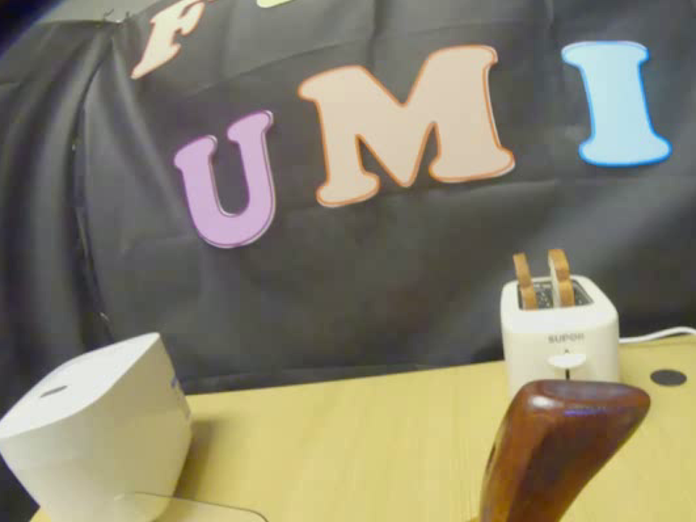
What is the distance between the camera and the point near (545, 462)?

0.067 meters.

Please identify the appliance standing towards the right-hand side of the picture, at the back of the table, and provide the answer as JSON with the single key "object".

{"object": "toaster"}

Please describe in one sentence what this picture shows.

The picture shows a light wooden table bearing a white toaster with two brown slices in it, a white rounded object on the left and a glossy reddish-brown object in the foreground, before a black cloth decorated with large colourful letters.

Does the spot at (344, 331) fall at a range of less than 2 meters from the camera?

Yes.

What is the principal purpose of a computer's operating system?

An operating system manages a computer's hardware and provides the services that other programs need in order to run.

